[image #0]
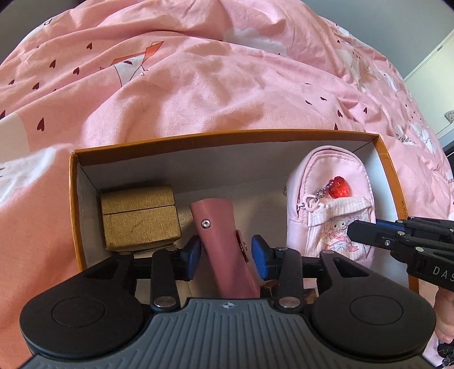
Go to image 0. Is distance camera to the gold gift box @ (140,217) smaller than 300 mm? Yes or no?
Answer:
Yes
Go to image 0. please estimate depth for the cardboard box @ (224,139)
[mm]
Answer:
132
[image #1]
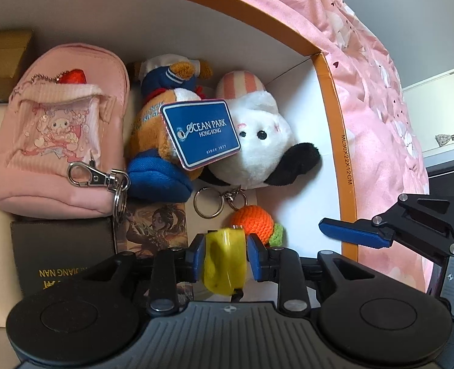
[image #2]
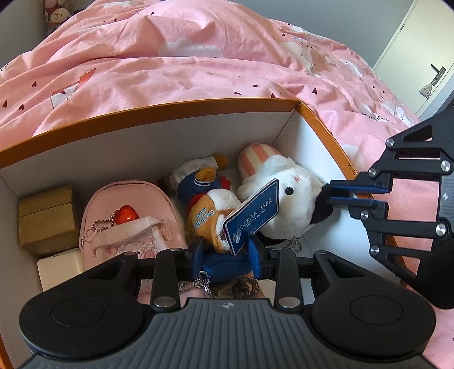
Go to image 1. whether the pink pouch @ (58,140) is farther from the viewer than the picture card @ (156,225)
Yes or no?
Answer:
No
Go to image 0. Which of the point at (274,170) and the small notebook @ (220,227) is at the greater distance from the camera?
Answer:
point at (274,170)
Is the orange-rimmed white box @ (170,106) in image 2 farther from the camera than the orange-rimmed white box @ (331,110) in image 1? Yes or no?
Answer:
No
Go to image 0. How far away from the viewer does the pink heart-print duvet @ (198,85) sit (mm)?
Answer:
240
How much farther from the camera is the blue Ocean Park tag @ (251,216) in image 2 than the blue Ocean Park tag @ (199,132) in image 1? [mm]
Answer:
21
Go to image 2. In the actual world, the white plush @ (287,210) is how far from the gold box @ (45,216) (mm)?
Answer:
206
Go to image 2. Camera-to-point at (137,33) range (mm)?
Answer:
321
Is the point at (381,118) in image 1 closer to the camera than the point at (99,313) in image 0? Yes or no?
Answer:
No
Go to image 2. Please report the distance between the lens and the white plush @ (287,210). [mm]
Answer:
182
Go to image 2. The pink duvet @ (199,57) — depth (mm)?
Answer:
369
